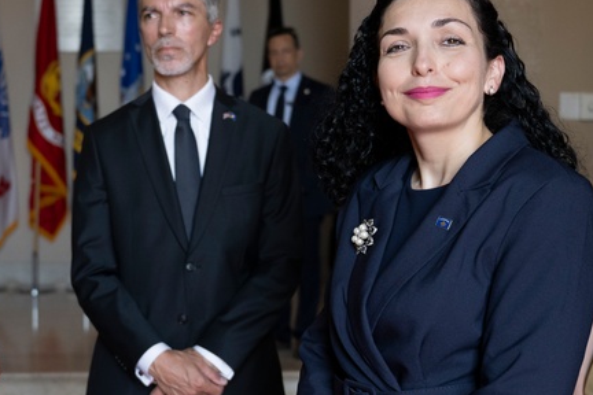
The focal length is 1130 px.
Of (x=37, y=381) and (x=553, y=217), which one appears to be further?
(x=37, y=381)

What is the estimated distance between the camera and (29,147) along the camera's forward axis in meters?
7.61

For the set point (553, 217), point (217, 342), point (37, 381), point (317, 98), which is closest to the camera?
point (553, 217)

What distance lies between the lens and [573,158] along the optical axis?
1826 mm

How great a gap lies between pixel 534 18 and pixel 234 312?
118 inches

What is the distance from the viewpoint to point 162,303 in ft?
8.45

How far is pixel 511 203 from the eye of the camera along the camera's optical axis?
1606 mm

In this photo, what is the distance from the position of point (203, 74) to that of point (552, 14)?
285cm

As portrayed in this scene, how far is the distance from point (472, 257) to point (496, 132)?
0.25 meters

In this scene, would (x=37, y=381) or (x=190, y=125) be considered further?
(x=37, y=381)

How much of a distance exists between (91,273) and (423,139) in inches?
43.0

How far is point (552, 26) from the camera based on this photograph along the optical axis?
5.18 meters

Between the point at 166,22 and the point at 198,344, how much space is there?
0.74 meters

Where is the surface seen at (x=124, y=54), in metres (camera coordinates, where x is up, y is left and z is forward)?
(0.97, 1.16, 7.57)

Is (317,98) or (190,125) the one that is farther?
(317,98)

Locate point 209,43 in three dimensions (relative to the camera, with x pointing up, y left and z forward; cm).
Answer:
(37, 21, 271)

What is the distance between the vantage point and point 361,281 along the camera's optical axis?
5.63 ft

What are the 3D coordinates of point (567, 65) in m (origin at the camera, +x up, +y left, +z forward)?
(0.59, -1.19, 5.20)

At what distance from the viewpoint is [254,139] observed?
106 inches

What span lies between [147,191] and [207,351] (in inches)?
15.7

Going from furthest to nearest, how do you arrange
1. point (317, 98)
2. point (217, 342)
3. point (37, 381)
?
point (317, 98), point (37, 381), point (217, 342)

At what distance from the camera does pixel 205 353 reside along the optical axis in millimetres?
2497

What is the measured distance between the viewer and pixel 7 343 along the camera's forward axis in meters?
5.81
